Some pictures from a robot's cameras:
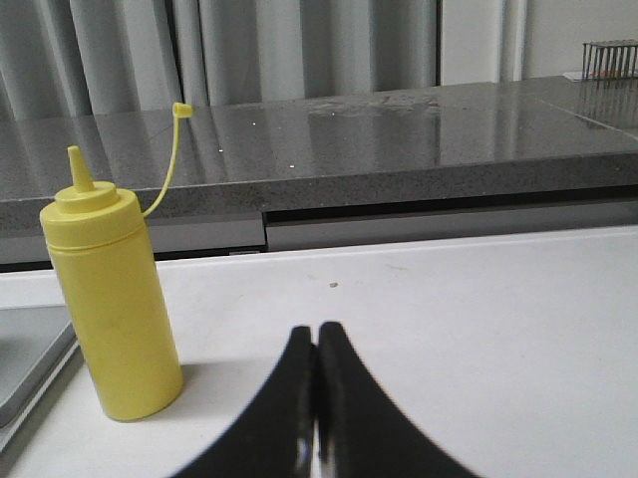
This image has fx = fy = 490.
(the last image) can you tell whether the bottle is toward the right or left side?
Left
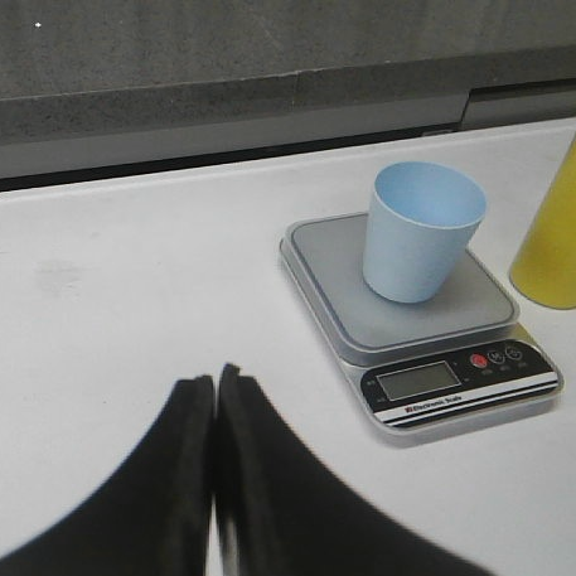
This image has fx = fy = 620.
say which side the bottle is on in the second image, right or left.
Right
